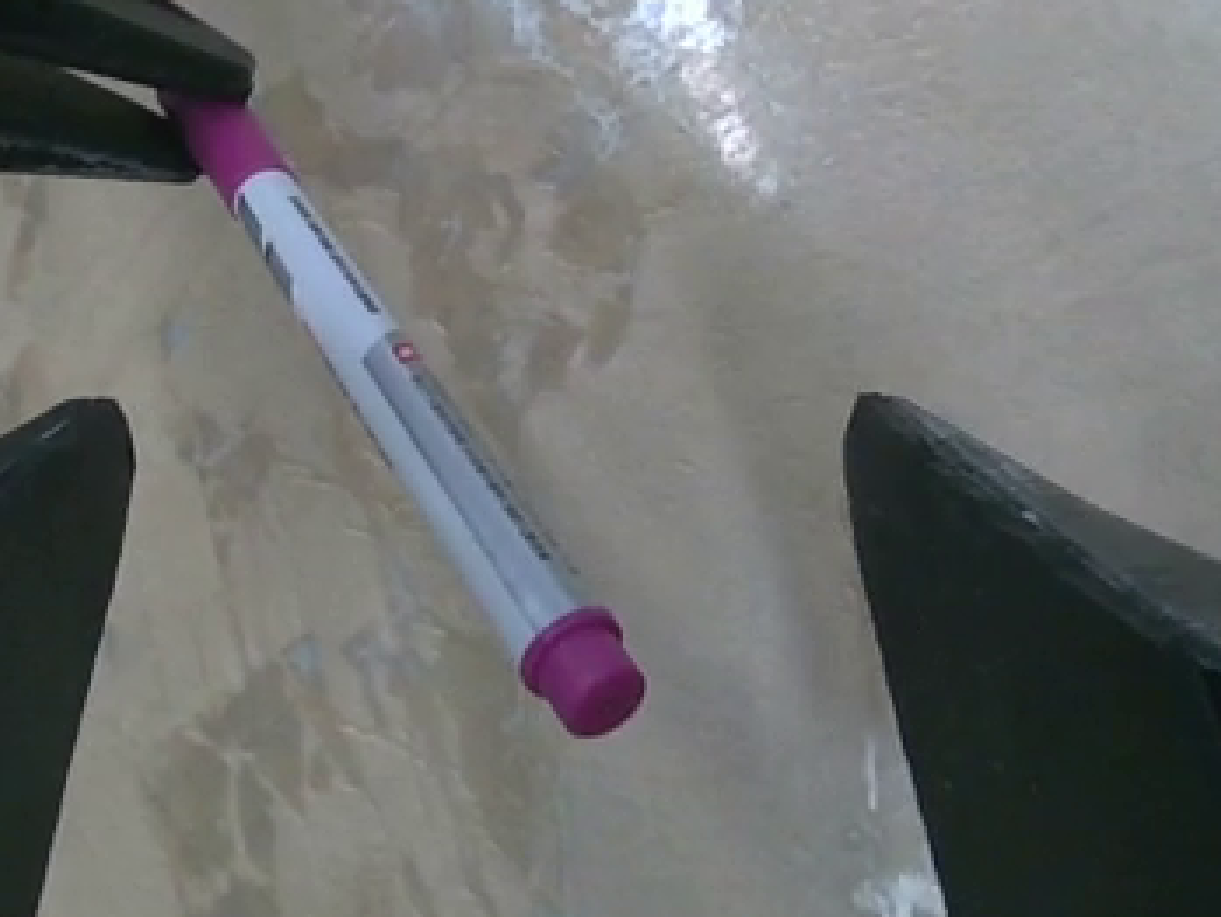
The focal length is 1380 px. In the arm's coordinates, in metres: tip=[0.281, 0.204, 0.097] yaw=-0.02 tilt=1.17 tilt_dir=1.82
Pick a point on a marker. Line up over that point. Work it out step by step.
Marker: pixel (565, 642)
Where the gripper would land: (485, 428)
Offset right in the image ≈ 0.015 m
Offset up in the image ≈ -0.022 m
Image right, in the arm's axes = (cos(yaw), sin(yaw)) = (cos(-0.02), sin(-0.02)) = (1.000, -0.020)
Image up, in the arm's axes = (-sin(yaw), cos(yaw)) = (0.020, 1.000)
Move = offset right × image right + offset up × image up = 0.015 × (1.000, -0.020) + (-0.022) × (0.020, 1.000) = (0.015, -0.022) m
New position = tip + move = (0.281, 0.204) + (0.015, -0.022) = (0.296, 0.182) m
Distance to move = √(0.015² + (-0.022)²) = 0.027 m
Already lined up (within 0.02 m)? 0.027 ≥ 0.02, so no
